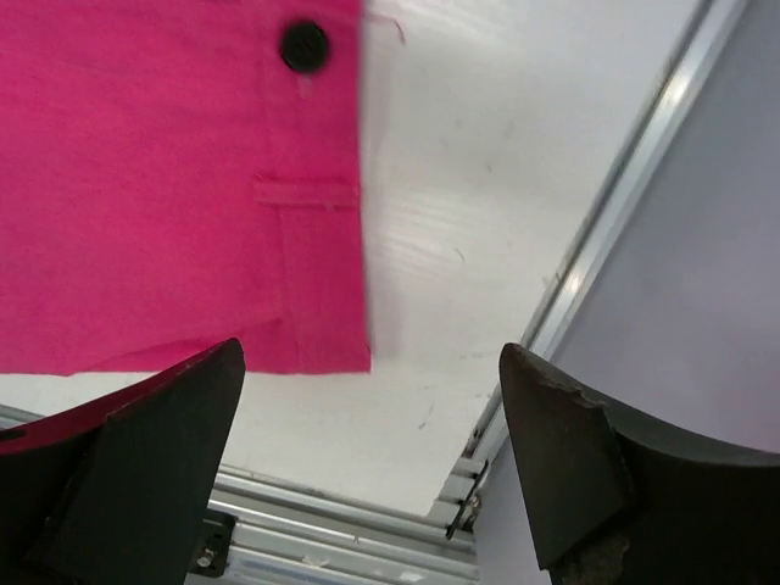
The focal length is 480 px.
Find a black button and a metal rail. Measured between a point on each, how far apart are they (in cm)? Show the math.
Black button: pixel (305, 48), depth ≈ 20.5 cm
Metal rail: pixel (611, 232), depth ≈ 24.5 cm
Gap in the image plane ≈ 16.8 cm
Depth gap = 24.5 - 20.5 = 4.0 cm
Total distance = sqrt(gap in the image plane^2 + depth gap^2) = sqrt(16.8^2 + 4.0^2) = 17.3 cm
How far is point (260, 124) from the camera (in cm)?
22.0
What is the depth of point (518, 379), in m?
0.13
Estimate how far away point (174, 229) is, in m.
0.24
